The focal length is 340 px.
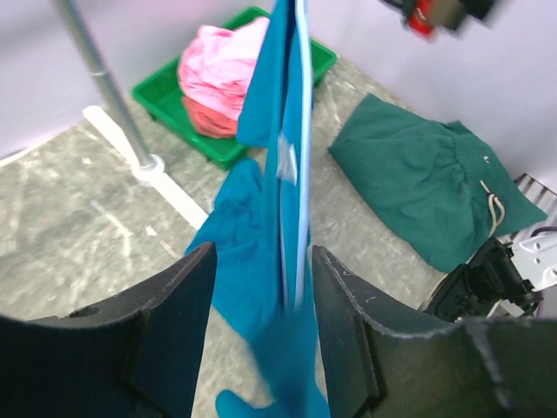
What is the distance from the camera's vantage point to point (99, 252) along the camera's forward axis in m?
0.568

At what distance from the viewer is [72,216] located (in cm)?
59.0

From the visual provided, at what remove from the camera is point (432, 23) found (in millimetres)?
97

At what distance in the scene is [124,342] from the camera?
62mm

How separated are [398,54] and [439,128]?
0.191m

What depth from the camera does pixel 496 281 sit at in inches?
19.87

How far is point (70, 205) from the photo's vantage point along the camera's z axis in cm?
59.9

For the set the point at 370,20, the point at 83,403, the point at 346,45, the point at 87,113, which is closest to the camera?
the point at 83,403

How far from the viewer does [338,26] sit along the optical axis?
0.817m

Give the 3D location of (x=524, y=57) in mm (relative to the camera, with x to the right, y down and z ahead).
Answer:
(431, -268, 587)

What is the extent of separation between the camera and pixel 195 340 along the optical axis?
11.3cm

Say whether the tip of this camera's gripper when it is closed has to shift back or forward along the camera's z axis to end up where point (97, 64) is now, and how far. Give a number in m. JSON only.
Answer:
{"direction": "forward", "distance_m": 0.243}

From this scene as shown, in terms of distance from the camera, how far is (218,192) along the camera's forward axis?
63.5cm

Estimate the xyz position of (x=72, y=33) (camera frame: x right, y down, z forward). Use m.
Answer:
(-0.215, -0.186, 0.353)

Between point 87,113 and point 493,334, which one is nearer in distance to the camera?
point 493,334

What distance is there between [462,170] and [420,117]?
17.3 centimetres

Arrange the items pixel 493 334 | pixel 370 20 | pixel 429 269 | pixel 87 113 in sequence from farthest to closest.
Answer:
1. pixel 370 20
2. pixel 87 113
3. pixel 429 269
4. pixel 493 334

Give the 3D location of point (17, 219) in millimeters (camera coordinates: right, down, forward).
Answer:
(-447, 14, 580)

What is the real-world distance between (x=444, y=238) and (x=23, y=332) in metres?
0.652

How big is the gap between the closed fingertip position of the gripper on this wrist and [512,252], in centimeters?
46.2

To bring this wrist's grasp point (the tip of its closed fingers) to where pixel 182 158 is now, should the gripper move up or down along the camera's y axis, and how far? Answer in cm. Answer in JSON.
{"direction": "up", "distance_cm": 12.1}

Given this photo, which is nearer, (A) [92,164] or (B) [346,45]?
(A) [92,164]

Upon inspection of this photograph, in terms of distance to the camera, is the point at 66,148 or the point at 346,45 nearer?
the point at 66,148

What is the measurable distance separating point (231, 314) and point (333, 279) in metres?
0.434

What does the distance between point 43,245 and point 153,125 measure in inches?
11.63

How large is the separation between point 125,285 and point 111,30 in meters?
0.455

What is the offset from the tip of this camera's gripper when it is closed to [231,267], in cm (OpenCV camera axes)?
(-6.2, 6.7, 36.3)
